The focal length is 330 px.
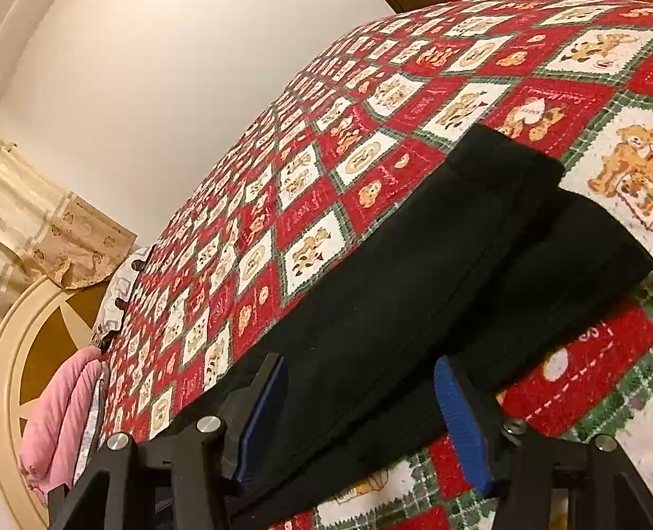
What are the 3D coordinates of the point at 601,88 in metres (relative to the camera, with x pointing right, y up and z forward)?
(0.151, 0.103, 0.114)

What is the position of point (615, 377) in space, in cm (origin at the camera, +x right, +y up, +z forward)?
(8.3, -3.3, 6.3)

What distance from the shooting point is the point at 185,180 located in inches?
88.70

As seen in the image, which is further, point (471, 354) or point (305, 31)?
point (305, 31)

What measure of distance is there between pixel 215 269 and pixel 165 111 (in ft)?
6.627

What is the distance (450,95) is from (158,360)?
0.619 metres

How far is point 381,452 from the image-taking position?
0.417ft

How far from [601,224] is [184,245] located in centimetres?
97.0

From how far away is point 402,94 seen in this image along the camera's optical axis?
400 millimetres

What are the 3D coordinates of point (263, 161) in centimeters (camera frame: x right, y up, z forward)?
(-14.2, 22.9, 69.1)

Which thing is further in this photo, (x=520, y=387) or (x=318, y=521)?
(x=318, y=521)

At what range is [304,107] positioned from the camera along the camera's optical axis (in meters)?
0.795

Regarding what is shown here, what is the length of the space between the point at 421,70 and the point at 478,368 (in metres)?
0.449

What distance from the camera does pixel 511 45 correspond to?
240 mm

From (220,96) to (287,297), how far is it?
221.6 cm

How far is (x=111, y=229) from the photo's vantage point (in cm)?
180.5

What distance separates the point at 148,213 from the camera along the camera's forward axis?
90.61 inches

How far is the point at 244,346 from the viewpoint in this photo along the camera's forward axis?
0.319m

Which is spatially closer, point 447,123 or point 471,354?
point 471,354

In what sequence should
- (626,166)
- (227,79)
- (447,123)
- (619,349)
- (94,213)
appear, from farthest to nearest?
(227,79), (94,213), (447,123), (626,166), (619,349)

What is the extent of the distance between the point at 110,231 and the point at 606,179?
7.486 feet

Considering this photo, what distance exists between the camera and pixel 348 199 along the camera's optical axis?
316mm

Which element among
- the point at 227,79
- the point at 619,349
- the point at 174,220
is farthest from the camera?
the point at 227,79
